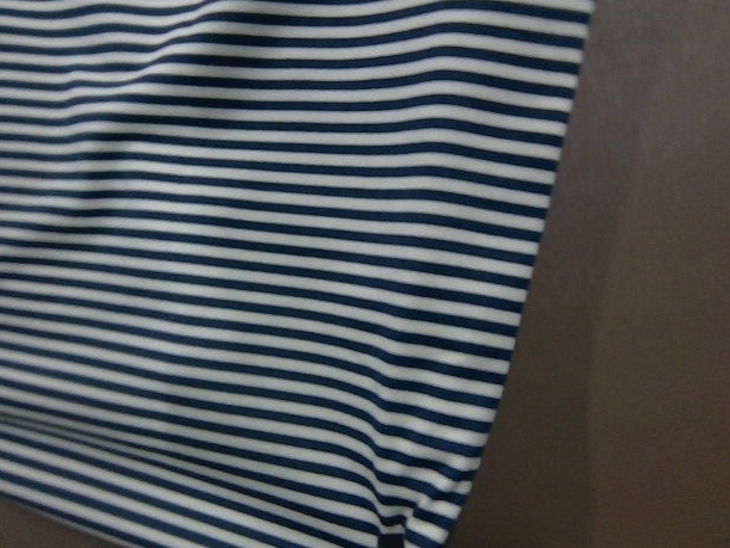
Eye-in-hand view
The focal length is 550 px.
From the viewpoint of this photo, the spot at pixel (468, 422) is 17.2 centimeters away.
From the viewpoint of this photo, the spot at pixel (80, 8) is 21.0 centimeters away.
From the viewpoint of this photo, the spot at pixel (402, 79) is 19.0 centimeters away.
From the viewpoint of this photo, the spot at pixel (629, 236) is 17.3 centimeters away.
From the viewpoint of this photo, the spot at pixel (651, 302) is 17.1 centimeters away.
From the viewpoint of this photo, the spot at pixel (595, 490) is 17.4 centimeters away.
